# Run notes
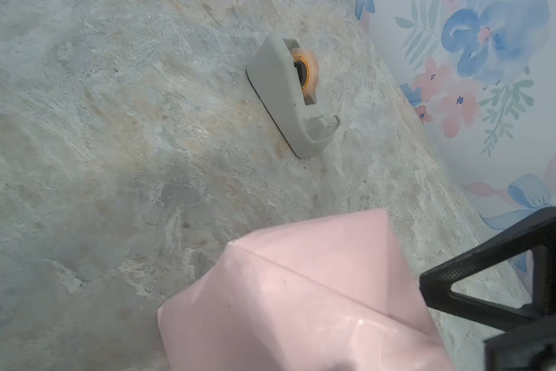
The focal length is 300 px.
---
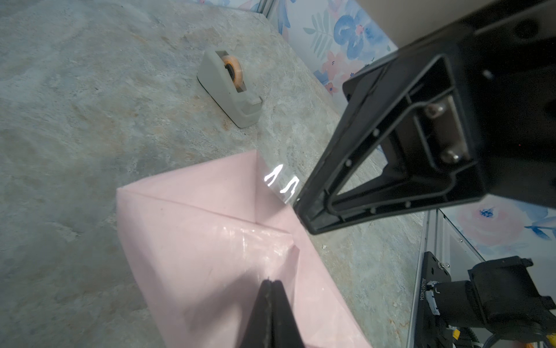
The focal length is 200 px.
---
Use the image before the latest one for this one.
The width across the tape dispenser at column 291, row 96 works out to 2.5 in.
